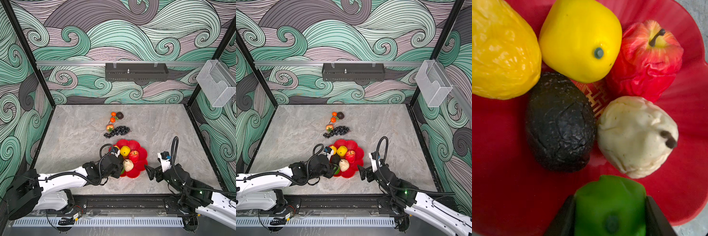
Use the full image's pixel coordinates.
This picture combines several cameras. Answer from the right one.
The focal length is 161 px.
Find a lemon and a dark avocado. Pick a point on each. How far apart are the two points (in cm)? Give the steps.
Lemon: pixel (579, 37), depth ≈ 10.8 cm
Dark avocado: pixel (559, 122), depth ≈ 11.0 cm
Gap across the image ≈ 5.5 cm
Depth gap = 11.0 − 10.8 = 0.2 cm
Distance = √(gap across the image² + depth gap²) = √(5.5² + 0.2²) = 5.5 cm
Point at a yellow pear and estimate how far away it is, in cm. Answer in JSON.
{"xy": [487, 45], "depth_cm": 8.8}
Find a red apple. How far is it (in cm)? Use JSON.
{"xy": [649, 60], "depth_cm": 12.9}
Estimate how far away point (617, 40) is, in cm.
12.0
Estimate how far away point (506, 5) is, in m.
0.091
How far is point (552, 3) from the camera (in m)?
0.160
